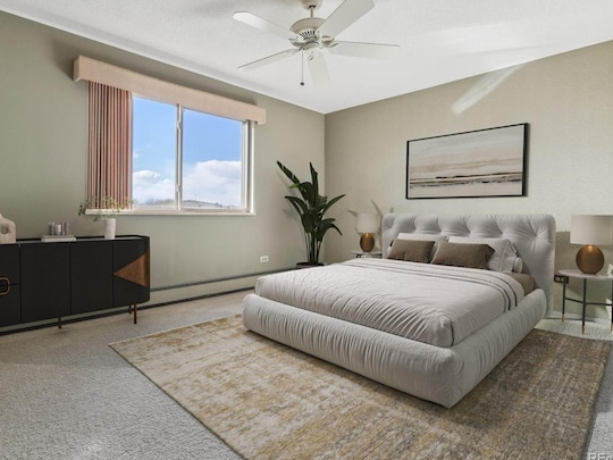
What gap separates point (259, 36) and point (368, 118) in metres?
2.39

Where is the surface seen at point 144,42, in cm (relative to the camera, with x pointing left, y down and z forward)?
(162, -187, 347)

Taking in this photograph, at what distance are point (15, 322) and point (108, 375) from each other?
40.7 inches

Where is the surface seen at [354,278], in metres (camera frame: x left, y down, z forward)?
(-0.39, 0.40, 2.89)

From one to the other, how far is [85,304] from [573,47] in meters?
5.19

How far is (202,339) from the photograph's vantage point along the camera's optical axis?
2.91 m

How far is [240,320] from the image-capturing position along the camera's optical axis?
3.41 meters

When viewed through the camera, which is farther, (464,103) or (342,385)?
(464,103)

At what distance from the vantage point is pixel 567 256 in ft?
12.1

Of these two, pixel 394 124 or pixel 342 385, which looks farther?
pixel 394 124

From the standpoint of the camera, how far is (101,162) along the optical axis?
3.42 m

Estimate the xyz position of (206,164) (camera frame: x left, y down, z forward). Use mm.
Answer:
(1273, -833, 4423)

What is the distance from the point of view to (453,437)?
5.45 feet

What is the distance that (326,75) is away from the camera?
3169mm

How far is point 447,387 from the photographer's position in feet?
6.09

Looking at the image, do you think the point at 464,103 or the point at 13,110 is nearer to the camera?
the point at 13,110

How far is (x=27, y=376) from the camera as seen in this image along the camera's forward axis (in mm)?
2201

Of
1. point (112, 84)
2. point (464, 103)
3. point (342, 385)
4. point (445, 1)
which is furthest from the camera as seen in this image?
point (464, 103)

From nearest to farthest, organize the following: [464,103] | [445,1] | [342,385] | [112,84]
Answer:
[342,385] → [445,1] → [112,84] → [464,103]

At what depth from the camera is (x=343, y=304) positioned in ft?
7.90

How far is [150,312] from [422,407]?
2.87 metres

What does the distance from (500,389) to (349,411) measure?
960 millimetres

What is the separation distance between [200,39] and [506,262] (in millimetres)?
3729
